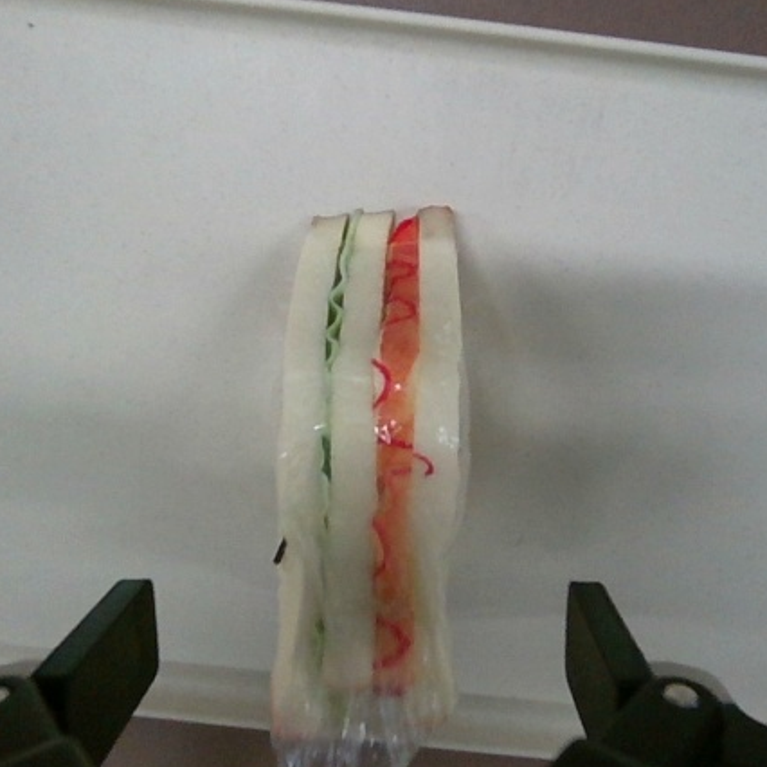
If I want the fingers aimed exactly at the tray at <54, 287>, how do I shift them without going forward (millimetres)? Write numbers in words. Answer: One hundred eleven millimetres left, sixty-seven millimetres up
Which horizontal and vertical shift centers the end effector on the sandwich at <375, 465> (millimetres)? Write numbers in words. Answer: Two millimetres right, twenty-nine millimetres up
